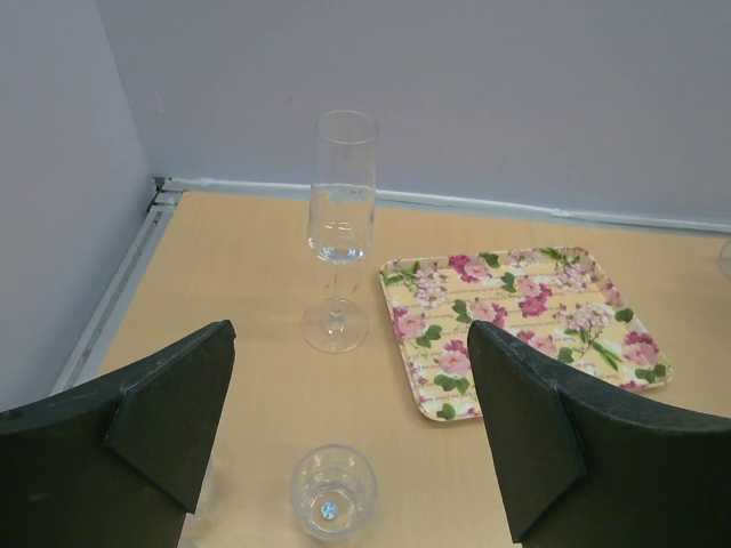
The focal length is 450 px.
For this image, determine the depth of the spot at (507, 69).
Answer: 546 millimeters
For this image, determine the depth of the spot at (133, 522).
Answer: 87 millimeters
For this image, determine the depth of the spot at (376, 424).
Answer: 431 millimeters
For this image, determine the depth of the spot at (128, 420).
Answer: 85 millimeters
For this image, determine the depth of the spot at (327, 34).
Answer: 526 millimeters
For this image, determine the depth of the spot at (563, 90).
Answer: 563 millimeters
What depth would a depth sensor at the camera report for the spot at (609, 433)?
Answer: 65 millimeters
